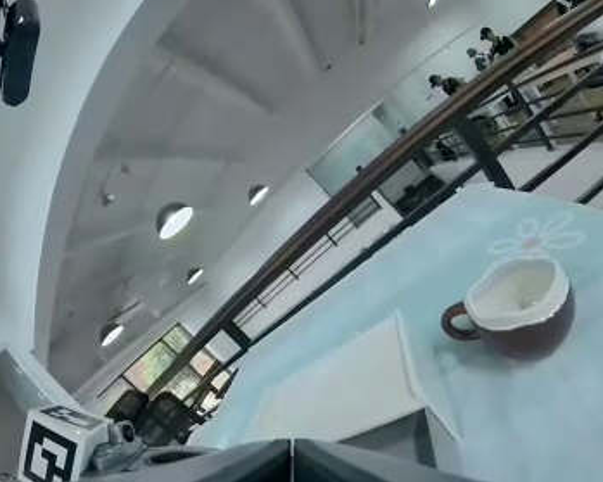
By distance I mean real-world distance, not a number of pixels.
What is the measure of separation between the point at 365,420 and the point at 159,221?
3289mm

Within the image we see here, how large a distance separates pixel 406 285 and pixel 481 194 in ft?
1.174

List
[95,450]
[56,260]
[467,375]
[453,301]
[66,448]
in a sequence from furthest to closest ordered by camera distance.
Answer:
[56,260]
[453,301]
[467,375]
[95,450]
[66,448]

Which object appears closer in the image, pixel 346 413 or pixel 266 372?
pixel 346 413

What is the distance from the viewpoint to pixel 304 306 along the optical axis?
3.428 ft

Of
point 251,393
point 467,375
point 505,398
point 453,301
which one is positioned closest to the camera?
point 505,398

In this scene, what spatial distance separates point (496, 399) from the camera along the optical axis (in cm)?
18.0

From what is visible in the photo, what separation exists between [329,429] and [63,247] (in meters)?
2.219

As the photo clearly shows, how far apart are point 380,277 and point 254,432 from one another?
1.657 ft

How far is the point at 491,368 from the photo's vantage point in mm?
214

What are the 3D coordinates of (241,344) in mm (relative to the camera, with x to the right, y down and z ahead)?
(-315, 528, 1242)

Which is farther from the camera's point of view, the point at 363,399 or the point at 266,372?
the point at 266,372

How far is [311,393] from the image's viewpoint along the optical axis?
283 millimetres

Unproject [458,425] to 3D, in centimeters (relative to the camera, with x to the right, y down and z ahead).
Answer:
(15.3, 16.4, 18.3)

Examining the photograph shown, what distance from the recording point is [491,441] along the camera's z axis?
148mm

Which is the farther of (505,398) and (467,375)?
(467,375)

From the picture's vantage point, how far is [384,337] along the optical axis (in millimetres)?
278

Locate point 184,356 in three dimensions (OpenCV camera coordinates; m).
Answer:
(-0.718, 0.675, 1.369)

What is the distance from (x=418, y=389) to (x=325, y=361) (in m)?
0.172

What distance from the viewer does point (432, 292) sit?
0.426 metres

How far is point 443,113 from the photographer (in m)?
0.834

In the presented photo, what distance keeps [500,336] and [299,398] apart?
0.240 metres

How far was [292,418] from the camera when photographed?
0.261 meters
